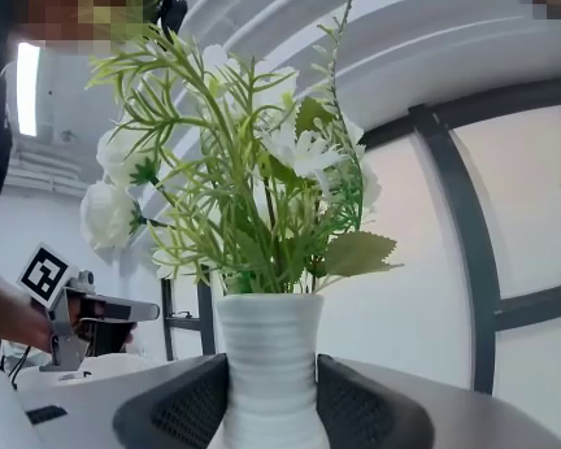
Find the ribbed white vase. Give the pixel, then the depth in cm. (x=265, y=444), 6.6 centimetres
